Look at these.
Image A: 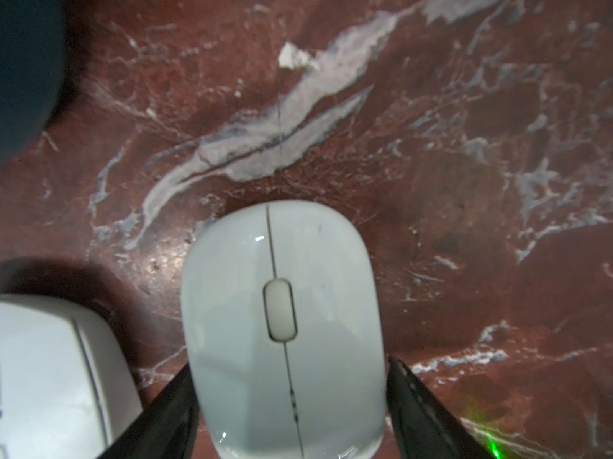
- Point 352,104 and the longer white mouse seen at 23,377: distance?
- 12.5cm.
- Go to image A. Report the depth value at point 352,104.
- 7.4cm.
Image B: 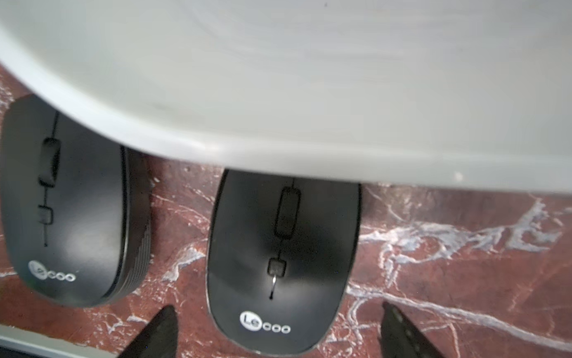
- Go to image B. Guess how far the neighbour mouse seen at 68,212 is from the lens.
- 10.5cm.
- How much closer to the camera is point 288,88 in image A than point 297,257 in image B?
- 3.2cm.
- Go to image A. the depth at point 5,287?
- 8.7cm.
